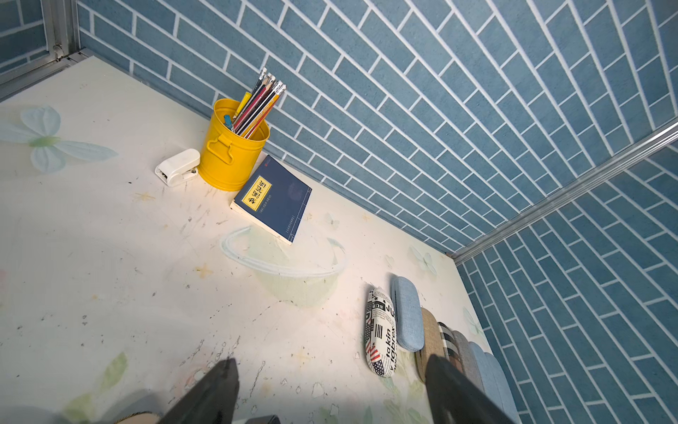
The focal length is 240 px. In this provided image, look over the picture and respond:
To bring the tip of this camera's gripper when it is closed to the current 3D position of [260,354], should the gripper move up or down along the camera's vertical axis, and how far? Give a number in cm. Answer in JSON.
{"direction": "down", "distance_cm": 11.3}

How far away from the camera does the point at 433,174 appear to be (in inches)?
26.88

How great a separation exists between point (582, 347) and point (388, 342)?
0.58 m

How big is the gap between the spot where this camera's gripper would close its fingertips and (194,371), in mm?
261

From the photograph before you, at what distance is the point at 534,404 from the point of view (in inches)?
25.50

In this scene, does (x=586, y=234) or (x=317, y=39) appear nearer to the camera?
(x=317, y=39)

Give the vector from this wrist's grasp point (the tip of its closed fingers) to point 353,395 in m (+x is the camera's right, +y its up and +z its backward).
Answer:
(0.036, -0.199, -0.281)

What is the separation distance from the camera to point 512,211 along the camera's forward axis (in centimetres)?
80.2

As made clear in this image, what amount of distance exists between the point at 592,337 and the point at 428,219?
0.49 metres

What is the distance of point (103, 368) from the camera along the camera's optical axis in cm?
23.3

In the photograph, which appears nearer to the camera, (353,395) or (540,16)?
(353,395)

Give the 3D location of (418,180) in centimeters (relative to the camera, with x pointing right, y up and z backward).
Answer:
(25.8, 12.8, -69.7)

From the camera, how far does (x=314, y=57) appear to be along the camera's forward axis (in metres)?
0.48

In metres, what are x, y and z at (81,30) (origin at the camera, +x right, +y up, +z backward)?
(-0.457, 0.340, -0.436)

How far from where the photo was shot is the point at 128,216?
0.32 m

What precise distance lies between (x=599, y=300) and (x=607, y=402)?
221 millimetres

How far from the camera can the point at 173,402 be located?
0.820 ft

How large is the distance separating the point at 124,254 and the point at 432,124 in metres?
0.64

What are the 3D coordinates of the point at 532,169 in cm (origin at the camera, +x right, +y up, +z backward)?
(57.9, 15.7, -68.1)

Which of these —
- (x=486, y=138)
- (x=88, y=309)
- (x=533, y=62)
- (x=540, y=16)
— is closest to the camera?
(x=88, y=309)

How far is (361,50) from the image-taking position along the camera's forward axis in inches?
18.52

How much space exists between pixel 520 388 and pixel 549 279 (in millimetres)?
309

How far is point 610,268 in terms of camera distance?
61.4 centimetres

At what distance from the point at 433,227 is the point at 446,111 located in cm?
39.3

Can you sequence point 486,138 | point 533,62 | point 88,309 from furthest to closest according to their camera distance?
point 486,138 > point 533,62 > point 88,309

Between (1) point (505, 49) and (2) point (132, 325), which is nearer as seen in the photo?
(2) point (132, 325)

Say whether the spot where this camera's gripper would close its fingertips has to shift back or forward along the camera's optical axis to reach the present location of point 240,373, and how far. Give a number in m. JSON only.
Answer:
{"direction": "forward", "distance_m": 0.204}
